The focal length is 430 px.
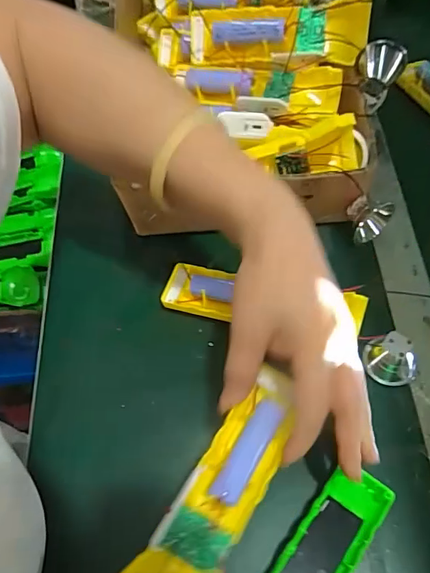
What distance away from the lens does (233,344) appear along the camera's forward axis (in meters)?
0.251

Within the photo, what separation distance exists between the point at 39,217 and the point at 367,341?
0.481 meters

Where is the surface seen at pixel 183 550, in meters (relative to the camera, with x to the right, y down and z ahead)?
(-0.017, 0.144, 0.208)

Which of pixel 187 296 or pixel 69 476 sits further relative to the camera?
pixel 187 296

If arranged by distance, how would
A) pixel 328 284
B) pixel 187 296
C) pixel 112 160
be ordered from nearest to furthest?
pixel 328 284, pixel 112 160, pixel 187 296

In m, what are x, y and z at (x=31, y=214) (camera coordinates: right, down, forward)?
(-0.245, -0.083, 0.632)

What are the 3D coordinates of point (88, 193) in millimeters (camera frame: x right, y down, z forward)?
(-118, -78, 447)

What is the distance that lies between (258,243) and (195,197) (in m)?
0.048

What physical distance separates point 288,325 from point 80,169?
302 millimetres

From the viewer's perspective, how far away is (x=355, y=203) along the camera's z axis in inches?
15.72

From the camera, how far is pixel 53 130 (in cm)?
31.0

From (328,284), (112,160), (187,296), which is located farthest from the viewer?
(187,296)

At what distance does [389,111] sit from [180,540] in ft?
1.745

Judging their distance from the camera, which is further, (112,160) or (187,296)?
(187,296)

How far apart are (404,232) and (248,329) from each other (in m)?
0.245

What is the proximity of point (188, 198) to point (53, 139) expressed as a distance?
0.362ft

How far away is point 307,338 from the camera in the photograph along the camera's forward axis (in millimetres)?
228

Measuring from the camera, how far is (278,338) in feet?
0.773

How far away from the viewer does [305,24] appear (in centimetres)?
44.1

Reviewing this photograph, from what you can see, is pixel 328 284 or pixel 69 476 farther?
pixel 69 476

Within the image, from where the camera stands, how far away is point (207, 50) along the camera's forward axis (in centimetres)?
47.1

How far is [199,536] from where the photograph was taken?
8.27 inches

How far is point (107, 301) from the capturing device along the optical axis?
38.4 centimetres
